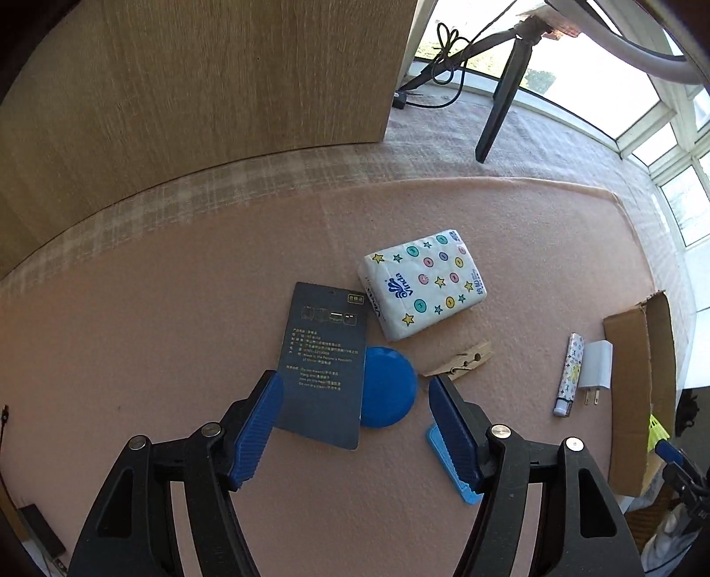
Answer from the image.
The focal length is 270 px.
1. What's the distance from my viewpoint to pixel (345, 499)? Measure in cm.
approx. 14.7 cm
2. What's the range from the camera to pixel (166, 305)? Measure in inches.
approx. 6.2 in
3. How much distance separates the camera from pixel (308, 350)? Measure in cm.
approx. 15.6 cm
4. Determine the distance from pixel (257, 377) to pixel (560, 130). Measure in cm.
approx. 65.2 cm
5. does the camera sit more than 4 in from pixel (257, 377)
yep
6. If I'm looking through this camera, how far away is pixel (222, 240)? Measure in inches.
approx. 6.9 in
